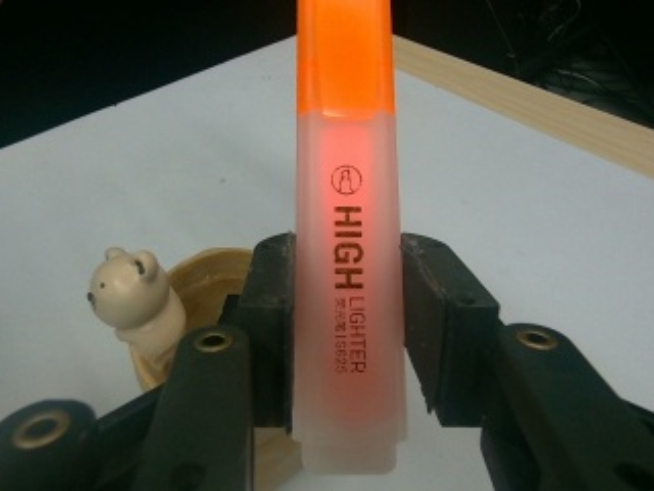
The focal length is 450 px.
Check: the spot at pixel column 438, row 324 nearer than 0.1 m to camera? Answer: Yes.
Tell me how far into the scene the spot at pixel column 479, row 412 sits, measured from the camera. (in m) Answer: 0.076 m.
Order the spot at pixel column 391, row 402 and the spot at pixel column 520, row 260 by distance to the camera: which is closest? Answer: The spot at pixel column 391, row 402.
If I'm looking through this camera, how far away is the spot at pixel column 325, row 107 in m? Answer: 0.083 m.
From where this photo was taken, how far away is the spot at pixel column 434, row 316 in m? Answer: 0.076 m.
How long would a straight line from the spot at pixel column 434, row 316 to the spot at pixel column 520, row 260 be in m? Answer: 0.215 m.
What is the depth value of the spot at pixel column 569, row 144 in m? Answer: 0.345 m.
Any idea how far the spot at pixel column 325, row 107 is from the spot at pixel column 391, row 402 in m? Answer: 0.057 m.
